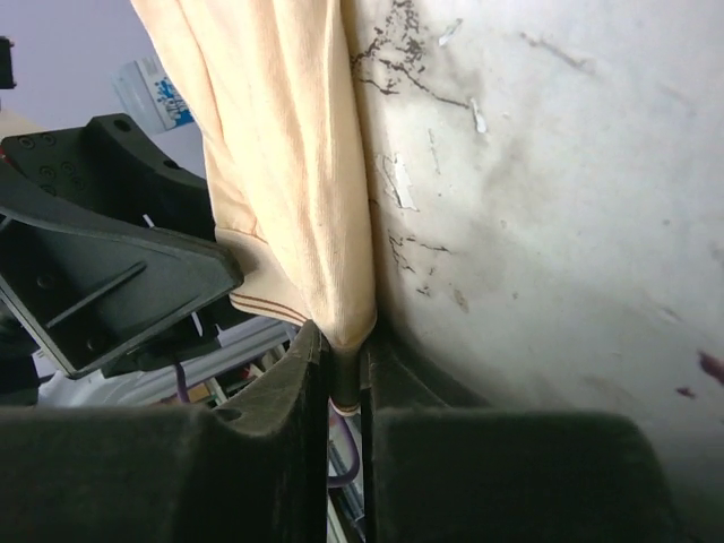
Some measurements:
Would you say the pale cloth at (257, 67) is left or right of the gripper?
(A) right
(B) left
B
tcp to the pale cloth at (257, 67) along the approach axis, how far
0.4 in
